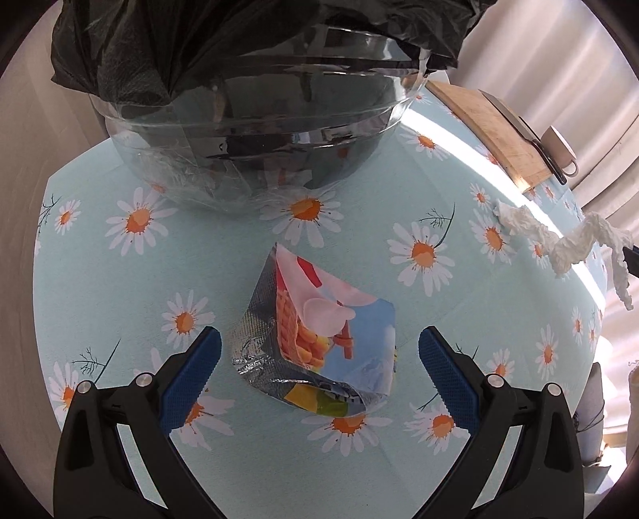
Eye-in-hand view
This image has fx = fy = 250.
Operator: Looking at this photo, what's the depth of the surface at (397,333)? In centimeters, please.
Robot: Approx. 15.4 cm
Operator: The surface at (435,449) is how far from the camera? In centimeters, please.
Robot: Approx. 12.3 cm
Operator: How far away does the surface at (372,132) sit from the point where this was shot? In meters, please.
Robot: Approx. 0.120 m
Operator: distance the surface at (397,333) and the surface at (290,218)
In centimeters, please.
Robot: Approx. 10.9 cm
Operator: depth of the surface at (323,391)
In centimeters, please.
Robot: Approx. 11.1 cm
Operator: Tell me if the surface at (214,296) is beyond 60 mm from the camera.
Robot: Yep
